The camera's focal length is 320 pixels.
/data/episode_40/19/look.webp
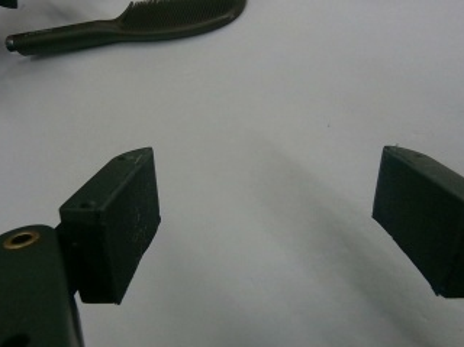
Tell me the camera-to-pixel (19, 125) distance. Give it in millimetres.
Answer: 259mm
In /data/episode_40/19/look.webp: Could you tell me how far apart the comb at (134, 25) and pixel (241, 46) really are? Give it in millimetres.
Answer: 97mm
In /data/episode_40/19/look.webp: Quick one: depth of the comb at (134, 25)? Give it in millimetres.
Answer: 253mm
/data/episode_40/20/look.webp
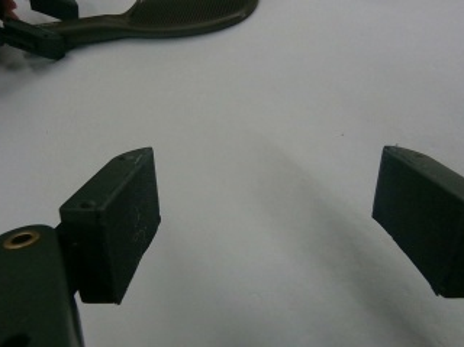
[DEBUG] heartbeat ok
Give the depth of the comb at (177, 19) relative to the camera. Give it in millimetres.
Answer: 235mm
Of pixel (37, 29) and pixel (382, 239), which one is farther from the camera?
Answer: Pixel (37, 29)
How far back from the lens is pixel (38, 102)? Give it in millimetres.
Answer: 258mm
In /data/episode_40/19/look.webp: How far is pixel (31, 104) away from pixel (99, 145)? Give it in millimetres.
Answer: 99mm
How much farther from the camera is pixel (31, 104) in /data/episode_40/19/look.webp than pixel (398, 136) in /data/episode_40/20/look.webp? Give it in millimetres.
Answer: 119mm
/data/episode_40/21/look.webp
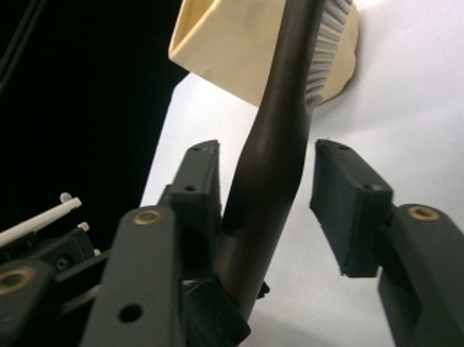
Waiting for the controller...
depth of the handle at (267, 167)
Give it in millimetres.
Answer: 89mm
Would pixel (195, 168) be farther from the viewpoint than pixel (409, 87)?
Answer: No
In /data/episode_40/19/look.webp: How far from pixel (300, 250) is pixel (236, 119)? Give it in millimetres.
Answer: 86mm
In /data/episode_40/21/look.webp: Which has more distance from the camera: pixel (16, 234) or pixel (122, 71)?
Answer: Pixel (122, 71)
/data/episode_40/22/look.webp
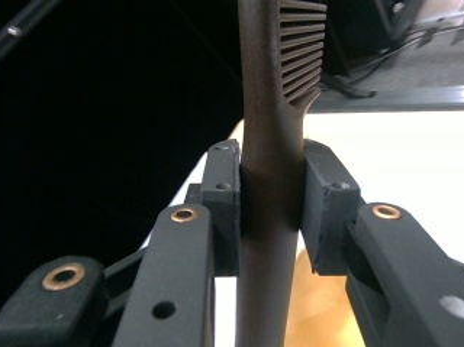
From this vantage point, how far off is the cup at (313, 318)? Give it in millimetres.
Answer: 213mm
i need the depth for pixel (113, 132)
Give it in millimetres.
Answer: 1142mm
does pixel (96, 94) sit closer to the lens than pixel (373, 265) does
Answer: No
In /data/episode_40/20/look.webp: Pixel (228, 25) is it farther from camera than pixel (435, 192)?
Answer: Yes
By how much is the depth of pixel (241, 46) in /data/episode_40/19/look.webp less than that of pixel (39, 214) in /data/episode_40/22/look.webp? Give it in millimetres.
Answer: 856mm
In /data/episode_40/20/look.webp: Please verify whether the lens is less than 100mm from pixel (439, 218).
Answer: Yes
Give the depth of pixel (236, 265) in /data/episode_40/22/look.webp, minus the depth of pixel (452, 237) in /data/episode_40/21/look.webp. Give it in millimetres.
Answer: 24mm
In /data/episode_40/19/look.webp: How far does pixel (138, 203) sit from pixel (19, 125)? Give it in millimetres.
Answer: 228mm
